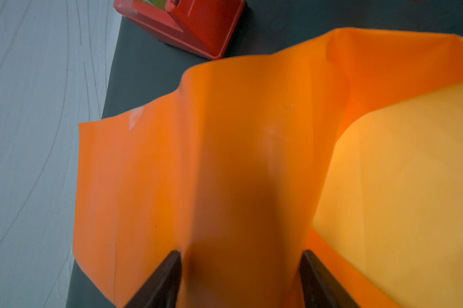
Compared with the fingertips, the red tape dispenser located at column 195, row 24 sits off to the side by 40mm to the left.
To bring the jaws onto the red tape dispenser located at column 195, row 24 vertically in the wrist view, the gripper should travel 107mm up.
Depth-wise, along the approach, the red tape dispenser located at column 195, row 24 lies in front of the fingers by 135mm.
